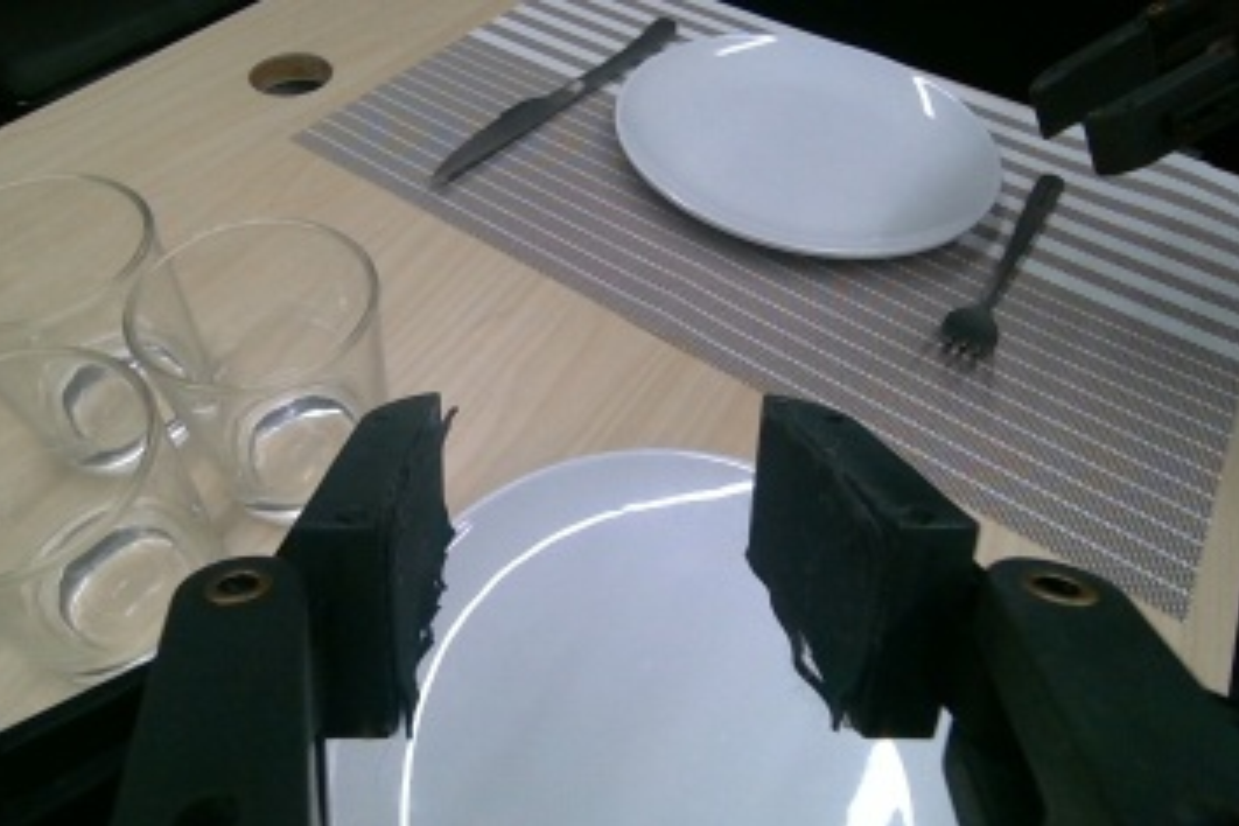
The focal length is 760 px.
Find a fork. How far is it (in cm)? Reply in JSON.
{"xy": [967, 323], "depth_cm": 34.2}
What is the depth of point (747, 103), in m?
0.439
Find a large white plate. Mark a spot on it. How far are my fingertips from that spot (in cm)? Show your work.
Where the fingertips would meet: pixel (601, 469), depth ≈ 11.4 cm
Large white plate: pixel (789, 131), depth ≈ 42.4 cm
Ahead = object depth - fingertip depth = 42.4 - 11.4 = 31.0 cm
Right of the fingertips ≈ 13.2 cm
Down from the fingertips ≈ -16.9 cm
Distance = sqrt(ahead^2 + right^2 + down^2) = sqrt(31.0^2 + 13.2^2 + (-16.9)^2) = 37.7 cm
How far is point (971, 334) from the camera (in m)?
0.339
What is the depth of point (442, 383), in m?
0.317
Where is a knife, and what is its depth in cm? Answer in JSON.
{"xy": [537, 110], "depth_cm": 43.3}
